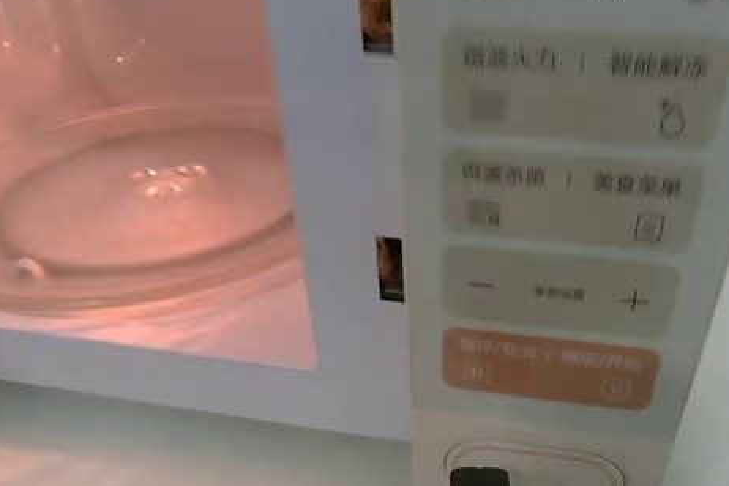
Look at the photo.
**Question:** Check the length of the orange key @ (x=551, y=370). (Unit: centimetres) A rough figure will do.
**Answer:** 6 cm.

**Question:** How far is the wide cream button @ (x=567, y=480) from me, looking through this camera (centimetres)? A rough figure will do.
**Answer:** Roughly 19 cm from the viewpoint.

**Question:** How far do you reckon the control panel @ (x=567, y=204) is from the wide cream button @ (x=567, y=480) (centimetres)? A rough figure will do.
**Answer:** That's roughly 10 cm.

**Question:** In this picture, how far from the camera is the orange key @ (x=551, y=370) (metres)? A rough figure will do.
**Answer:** Roughly 0.17 m from the viewpoint.

